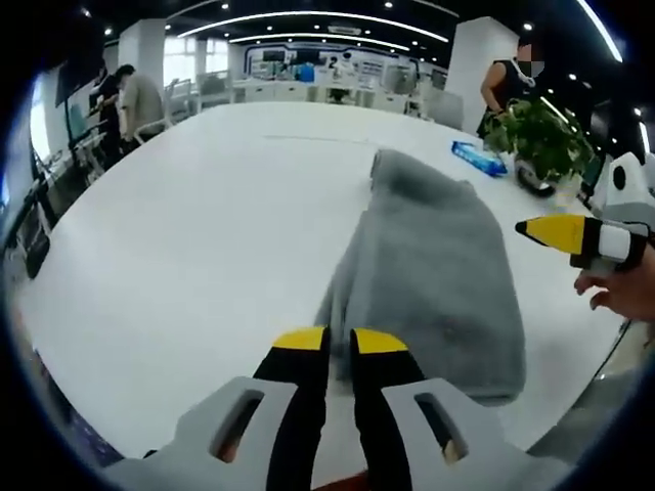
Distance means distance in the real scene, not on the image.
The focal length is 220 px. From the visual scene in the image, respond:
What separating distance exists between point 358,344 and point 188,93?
300.3 cm

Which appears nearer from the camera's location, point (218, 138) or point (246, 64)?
point (218, 138)

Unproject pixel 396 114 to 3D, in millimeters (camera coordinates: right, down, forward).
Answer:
(291, -596, 899)

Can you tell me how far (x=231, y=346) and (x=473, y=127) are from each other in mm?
3380

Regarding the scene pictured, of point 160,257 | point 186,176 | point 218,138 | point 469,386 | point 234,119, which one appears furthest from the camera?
point 234,119

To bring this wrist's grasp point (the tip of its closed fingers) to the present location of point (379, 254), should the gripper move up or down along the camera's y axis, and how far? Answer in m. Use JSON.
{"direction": "up", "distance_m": 0.038}

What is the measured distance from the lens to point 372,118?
2.355ft

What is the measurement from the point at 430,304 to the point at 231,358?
146 millimetres

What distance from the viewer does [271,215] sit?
231 mm

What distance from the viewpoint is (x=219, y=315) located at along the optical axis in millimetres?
139

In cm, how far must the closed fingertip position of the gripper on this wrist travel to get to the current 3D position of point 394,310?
4.4

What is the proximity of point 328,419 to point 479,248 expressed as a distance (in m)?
0.21

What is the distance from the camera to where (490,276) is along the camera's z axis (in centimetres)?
17.4

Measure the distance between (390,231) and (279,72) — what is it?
5952 millimetres

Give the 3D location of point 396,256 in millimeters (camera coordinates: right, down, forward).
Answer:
(48, 15, 170)

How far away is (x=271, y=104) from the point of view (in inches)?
31.73

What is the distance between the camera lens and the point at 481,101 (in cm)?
210.8

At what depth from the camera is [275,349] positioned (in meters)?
0.08

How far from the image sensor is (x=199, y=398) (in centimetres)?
8.9

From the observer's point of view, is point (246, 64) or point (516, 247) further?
point (246, 64)

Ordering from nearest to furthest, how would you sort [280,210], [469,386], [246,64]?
[469,386], [280,210], [246,64]

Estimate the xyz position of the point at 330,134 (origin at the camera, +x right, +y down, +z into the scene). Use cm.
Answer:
(-1.5, -24.5, 47.6)

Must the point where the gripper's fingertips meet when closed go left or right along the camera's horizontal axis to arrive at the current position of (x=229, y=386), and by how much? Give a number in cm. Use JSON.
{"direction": "left", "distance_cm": 3.3}

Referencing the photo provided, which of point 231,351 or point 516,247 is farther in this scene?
point 516,247

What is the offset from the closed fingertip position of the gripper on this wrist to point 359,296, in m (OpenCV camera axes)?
(0.018, -0.012, 0.015)

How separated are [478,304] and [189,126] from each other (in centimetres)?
85.8

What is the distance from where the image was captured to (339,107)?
0.81 m
